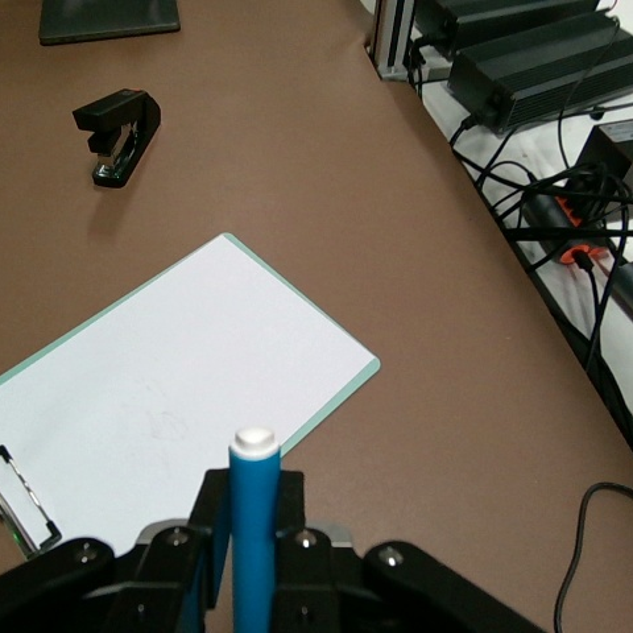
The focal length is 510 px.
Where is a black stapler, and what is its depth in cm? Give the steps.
Location: (124, 119)
Edge pixels: (111, 95), (134, 168)
Size in the image = sqrt((134 - 111)**2 + (168 - 95)**2) = 77 px
Actual size ~ 8.2 cm
Depth = focal length * actual size / size in the image = 510 * 8.2 / 77 = 54.3 cm
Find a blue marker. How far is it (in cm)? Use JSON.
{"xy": [253, 451], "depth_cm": 15.0}
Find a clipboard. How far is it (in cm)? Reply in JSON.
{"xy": [112, 421], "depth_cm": 42.1}
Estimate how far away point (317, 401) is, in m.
0.43
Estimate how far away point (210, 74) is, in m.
0.72
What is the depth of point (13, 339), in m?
0.47
